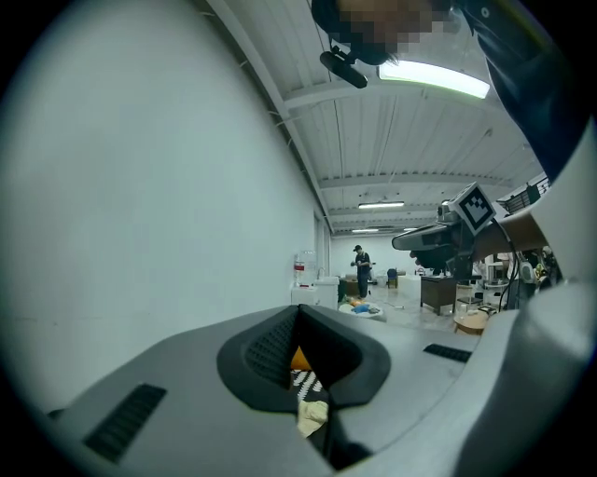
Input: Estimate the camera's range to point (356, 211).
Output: The distance from the camera to point (356, 211) is 4.60 m.
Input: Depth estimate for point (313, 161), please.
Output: Point (313, 161) sits 2.42 m from the camera.
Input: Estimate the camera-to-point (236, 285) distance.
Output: The z-distance from the camera to point (236, 285) is 0.84 m.
